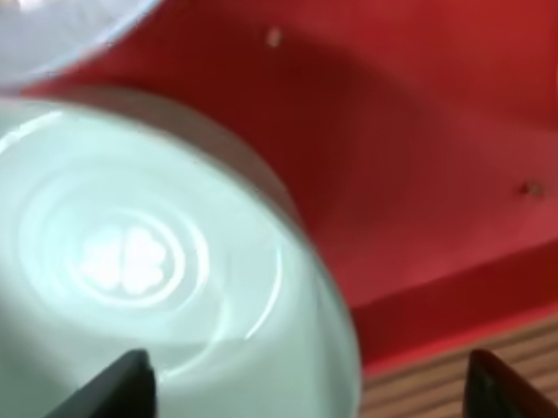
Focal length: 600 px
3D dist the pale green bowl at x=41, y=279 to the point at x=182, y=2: 8.6 cm.
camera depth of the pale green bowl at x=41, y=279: 17.0 cm.
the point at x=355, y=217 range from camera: 16.9 cm.
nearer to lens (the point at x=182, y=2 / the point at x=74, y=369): The point at x=182, y=2.
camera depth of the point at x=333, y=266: 17.6 cm.
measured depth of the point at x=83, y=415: 7.4 cm.
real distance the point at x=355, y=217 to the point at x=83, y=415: 10.7 cm.
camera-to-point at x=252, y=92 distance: 15.1 cm.
